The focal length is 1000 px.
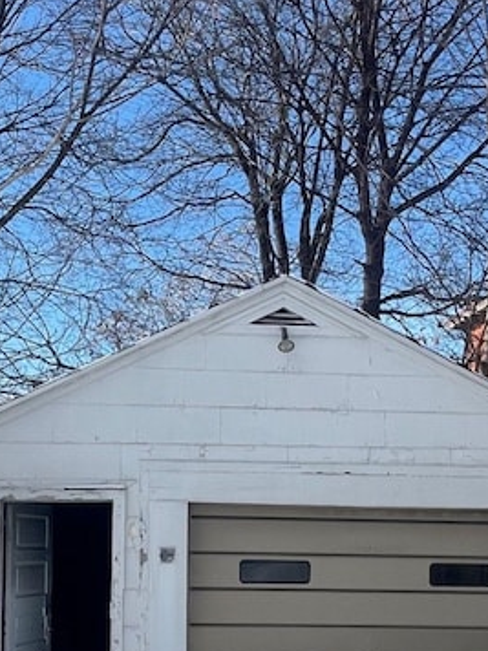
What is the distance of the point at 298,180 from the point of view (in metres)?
16.4

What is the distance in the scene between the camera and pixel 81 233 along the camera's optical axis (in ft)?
47.7

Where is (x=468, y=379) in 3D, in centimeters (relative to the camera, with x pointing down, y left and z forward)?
(44, -175, 787)

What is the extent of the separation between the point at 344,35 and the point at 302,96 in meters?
1.01

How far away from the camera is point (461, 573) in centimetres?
774

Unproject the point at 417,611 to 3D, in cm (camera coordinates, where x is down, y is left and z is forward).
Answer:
(225, -137, 766)

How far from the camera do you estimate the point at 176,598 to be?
7.23 m

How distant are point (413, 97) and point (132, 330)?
533cm

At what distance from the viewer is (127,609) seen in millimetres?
7172

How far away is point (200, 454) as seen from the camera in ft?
24.7

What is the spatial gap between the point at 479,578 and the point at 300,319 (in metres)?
2.49

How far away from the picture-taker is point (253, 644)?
7441 millimetres

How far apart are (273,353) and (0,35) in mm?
9103

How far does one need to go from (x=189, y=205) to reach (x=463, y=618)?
9.70m

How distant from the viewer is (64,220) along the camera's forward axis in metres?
14.6

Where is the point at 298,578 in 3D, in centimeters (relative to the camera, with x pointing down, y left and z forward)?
(197, -43, 758)

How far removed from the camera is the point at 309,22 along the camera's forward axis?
1563cm

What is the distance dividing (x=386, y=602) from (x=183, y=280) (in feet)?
30.3
